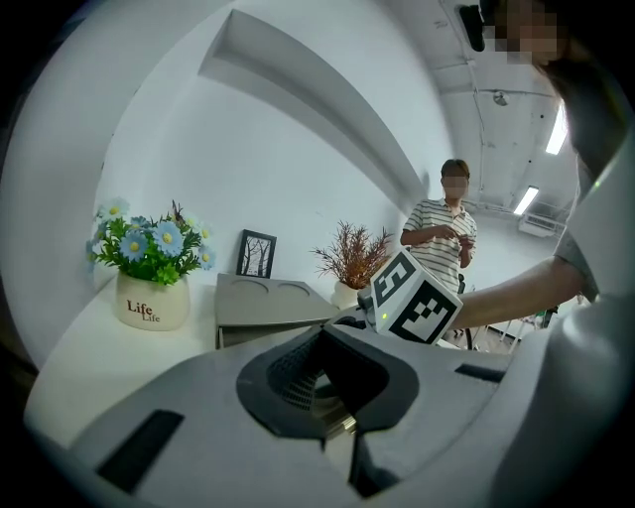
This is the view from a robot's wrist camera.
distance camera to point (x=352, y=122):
0.53m
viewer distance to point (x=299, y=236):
0.57m
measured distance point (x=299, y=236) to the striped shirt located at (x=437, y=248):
0.81m
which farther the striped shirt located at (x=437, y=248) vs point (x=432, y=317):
the striped shirt located at (x=437, y=248)
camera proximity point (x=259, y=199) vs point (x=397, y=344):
point (x=397, y=344)
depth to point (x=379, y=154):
0.71m
